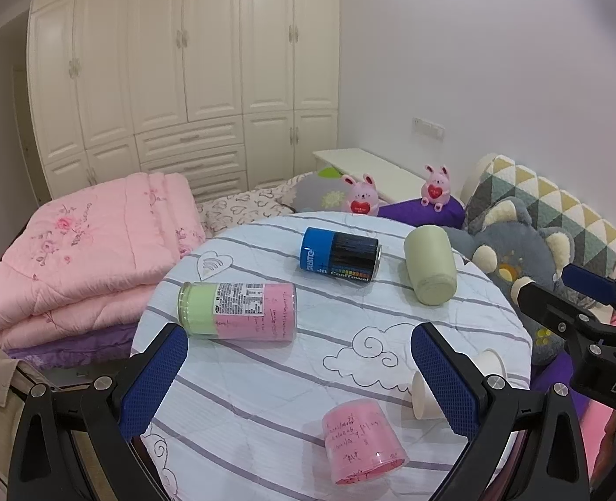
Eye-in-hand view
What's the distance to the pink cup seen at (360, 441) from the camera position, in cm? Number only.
16.1
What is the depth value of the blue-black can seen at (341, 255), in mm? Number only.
369
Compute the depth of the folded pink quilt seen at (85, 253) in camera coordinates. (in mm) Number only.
656
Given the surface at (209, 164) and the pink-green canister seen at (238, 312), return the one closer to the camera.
pink-green canister seen at (238, 312)
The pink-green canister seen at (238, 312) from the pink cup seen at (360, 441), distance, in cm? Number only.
17.5
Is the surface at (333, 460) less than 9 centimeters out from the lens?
No
